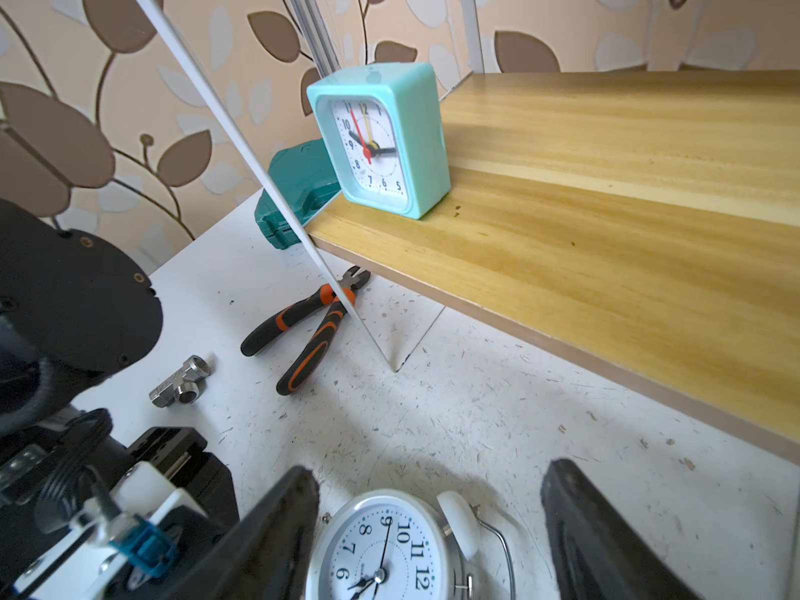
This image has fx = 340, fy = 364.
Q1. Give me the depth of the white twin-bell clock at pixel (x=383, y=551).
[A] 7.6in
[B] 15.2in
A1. A

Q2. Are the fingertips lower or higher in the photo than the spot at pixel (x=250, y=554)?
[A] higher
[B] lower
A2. A

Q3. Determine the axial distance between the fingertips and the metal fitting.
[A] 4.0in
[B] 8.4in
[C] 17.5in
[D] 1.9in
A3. B

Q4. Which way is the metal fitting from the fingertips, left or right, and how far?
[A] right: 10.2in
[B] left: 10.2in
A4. B

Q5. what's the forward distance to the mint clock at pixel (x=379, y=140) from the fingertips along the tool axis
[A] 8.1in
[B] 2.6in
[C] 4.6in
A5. C

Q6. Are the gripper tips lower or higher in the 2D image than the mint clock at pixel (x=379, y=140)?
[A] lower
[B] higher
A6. A

